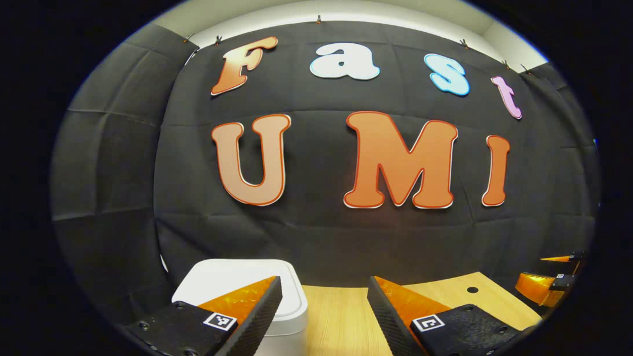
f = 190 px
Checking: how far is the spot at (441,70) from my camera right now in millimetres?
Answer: about 431 mm
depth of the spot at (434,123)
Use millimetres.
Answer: about 457 mm
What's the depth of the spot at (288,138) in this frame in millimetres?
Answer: about 530 mm
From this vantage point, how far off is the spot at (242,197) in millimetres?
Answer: about 561 mm
